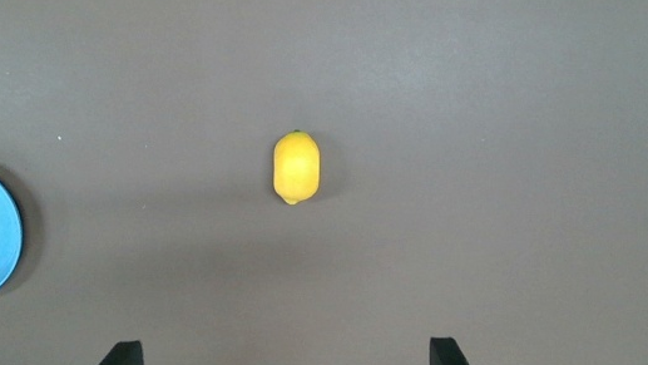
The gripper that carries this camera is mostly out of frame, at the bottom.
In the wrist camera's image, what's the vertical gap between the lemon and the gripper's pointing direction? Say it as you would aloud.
Four centimetres up
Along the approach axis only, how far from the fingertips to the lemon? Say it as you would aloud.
Forty-three centimetres
